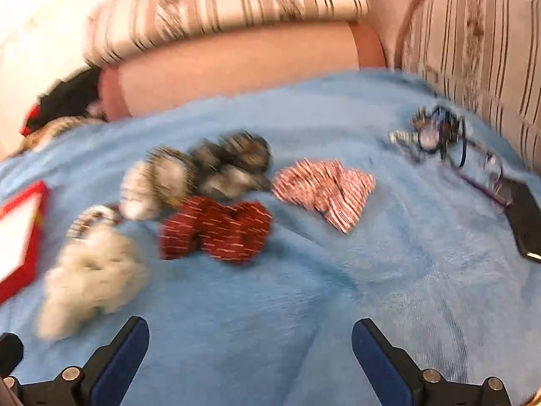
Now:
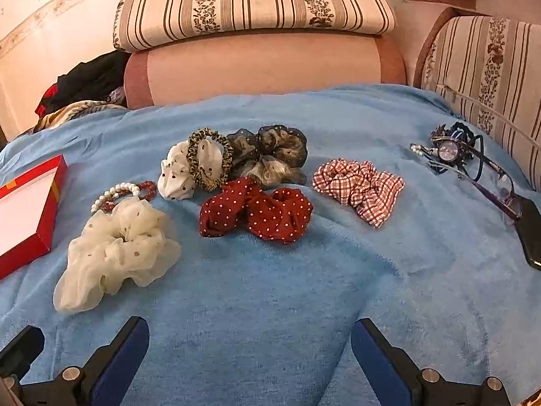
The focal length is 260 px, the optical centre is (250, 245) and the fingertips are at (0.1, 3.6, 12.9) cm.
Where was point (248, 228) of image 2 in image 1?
[207, 248]
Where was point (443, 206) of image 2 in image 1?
[422, 201]
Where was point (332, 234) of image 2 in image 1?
[291, 247]
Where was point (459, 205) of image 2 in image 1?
[440, 198]
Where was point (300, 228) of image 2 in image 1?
[257, 243]
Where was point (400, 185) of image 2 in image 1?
[369, 184]
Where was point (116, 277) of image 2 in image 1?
[87, 306]
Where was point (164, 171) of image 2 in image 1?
[126, 195]
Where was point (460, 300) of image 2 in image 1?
[435, 310]
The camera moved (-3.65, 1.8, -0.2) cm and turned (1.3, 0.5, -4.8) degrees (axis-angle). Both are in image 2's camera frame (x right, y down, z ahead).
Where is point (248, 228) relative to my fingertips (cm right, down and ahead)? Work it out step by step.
Same point in image 1: (207, 248)
Lens distortion: small
Without the rotation = (207, 248) rotated by (-1.3, -0.5, 4.8) degrees = (204, 250)
Disparity in x = 204 - 248 = -44 px
Pixels from centre = 204 - 250 = -46 px
Depth = (focal length × move right - pixels from centre × move ahead) / disparity = (260 × (-3.65) - (-46) × (-0.2)) / (-44) = (-949 - 9.2) / (-44) = -958.2 / (-44) = 21.8 cm
Right of the camera = (x - centre x) × depth / focal length = (248 - 250) × 21.8 / 260 = -0.2 cm
Down from the camera = (y - centre y) × depth / focal length = (228 - 245) × 21.8 / 260 = -1.4 cm
From the fingertips = (right, down, depth) - fingertips = (-0.2, -1.4, 21.8) - (0.1, 3.6, 12.9) = (-0.3, -5.0, 8.9) cm
If I closed now, would that point be between the fingertips? no
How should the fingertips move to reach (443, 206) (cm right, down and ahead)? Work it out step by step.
Same point in image 1: (422, 201)
Lens distortion: too large to triangulate
Estimated depth ≈ 22.5 cm
Right of the camera ≈ 21.3 cm
Down from the camera ≈ -4.4 cm
From the fingertips = (right, down, depth) - fingertips = (21.3, -4.4, 22.5) - (0.1, 3.6, 12.9) = (21.2, -8.0, 9.6) cm
If I closed now, would that point be between the fingertips? no
